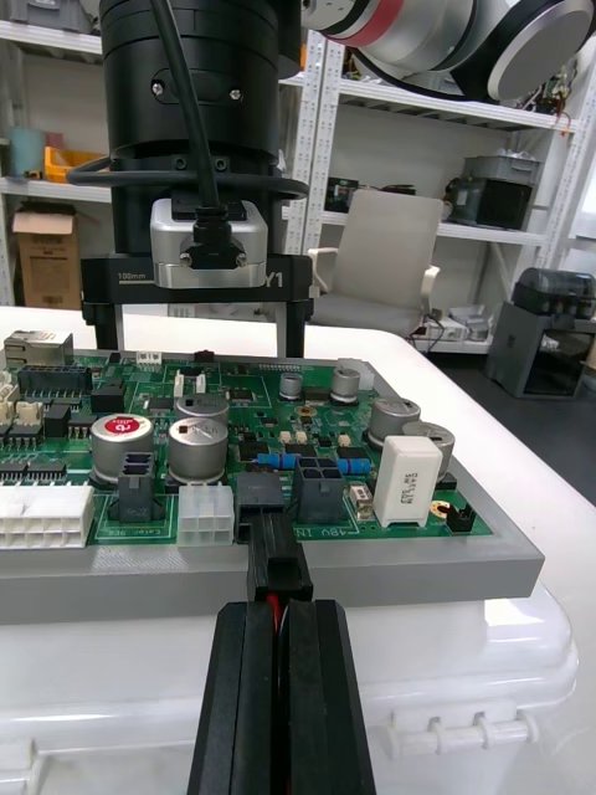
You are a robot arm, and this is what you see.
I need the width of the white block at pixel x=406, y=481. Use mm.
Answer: 15 mm.
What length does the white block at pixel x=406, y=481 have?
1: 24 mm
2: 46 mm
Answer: 1
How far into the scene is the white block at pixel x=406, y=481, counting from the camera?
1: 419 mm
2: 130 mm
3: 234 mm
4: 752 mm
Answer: 2
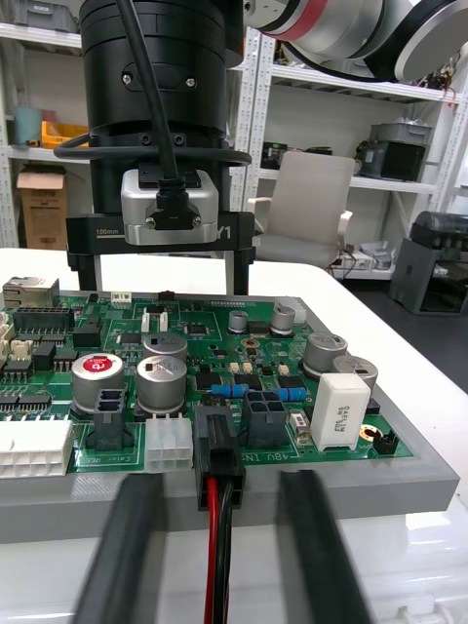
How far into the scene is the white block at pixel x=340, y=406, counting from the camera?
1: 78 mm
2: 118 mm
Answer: 2
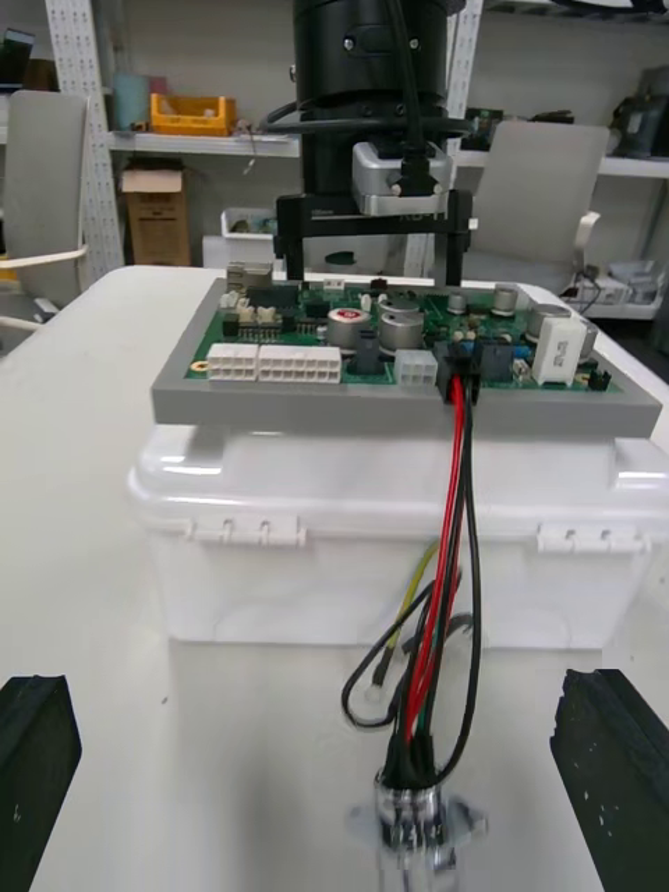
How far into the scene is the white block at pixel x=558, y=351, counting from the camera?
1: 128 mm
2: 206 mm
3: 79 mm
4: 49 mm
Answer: 2
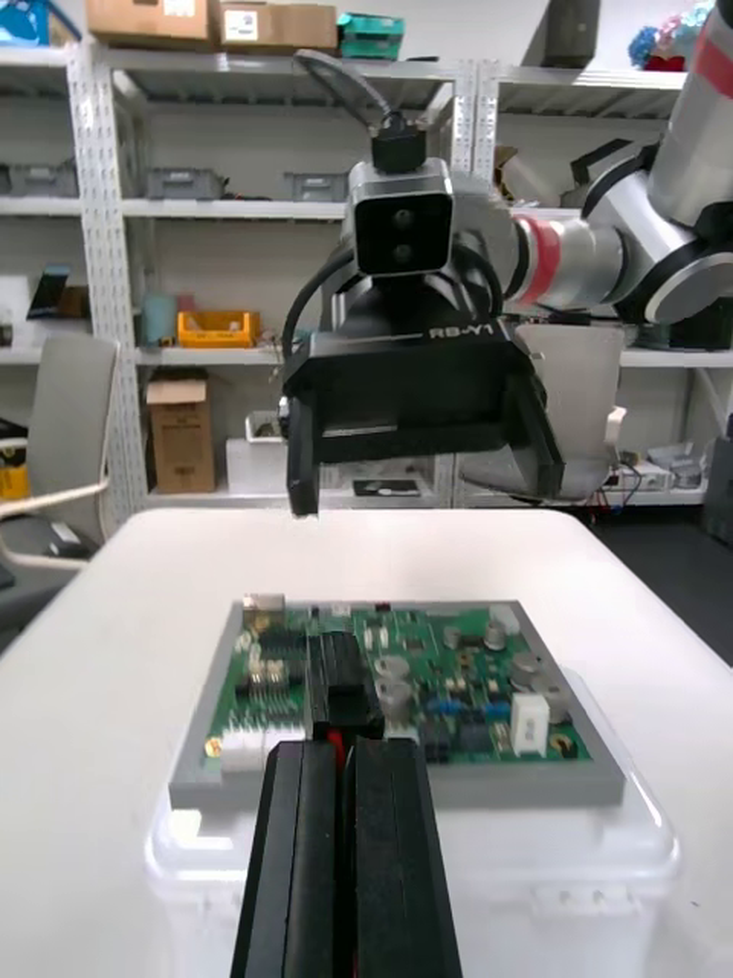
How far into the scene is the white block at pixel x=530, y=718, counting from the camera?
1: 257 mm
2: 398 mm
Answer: 1
